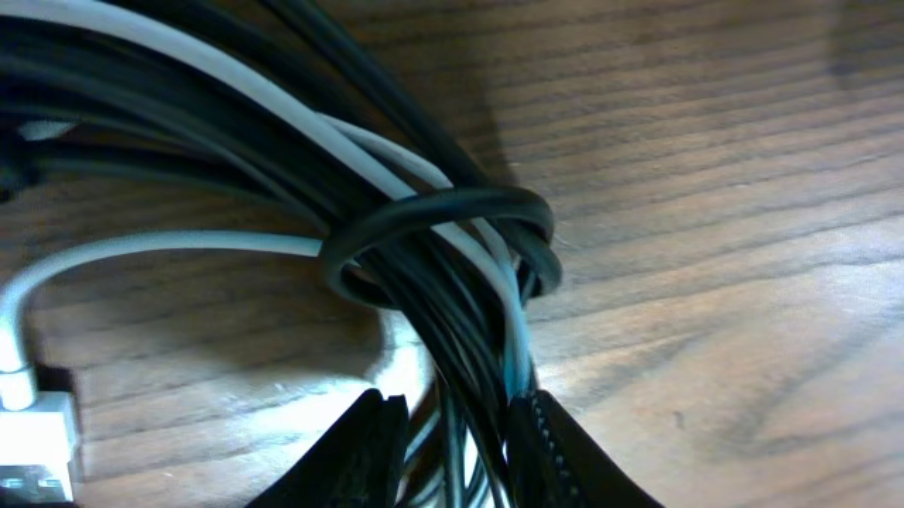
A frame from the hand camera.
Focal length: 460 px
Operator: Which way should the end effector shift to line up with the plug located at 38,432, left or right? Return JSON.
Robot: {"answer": "left"}
